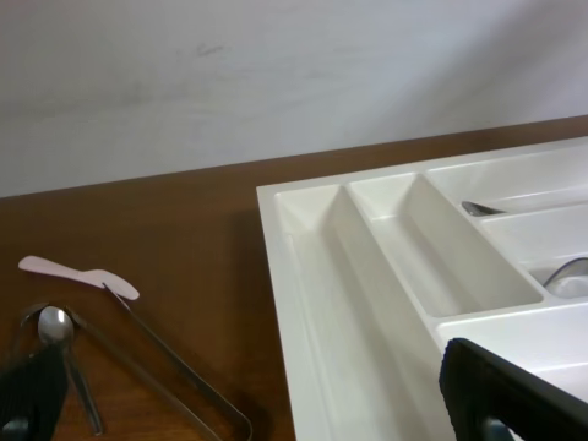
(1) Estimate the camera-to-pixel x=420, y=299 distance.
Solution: That's 34.6 centimeters.
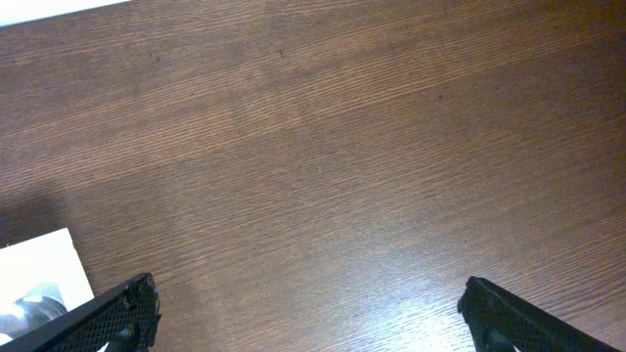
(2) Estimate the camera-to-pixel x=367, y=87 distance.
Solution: That's 31.4 centimeters.
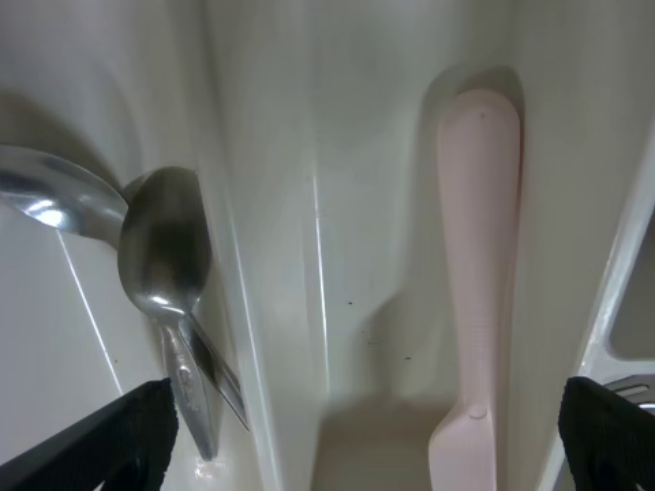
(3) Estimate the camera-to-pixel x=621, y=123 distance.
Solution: That's 8.0 centimeters.
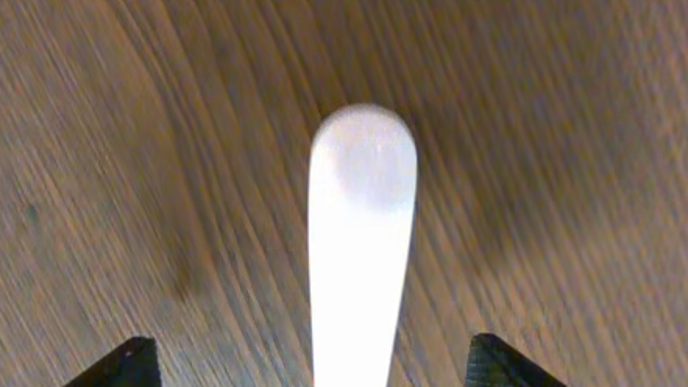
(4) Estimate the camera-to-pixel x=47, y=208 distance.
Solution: That's 10.5 centimeters.
